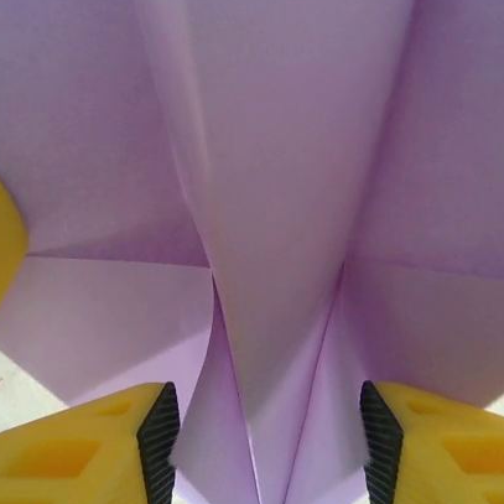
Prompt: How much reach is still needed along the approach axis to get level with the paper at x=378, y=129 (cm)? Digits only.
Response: 0.9

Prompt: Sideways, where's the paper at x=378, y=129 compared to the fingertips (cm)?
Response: 1.7 right

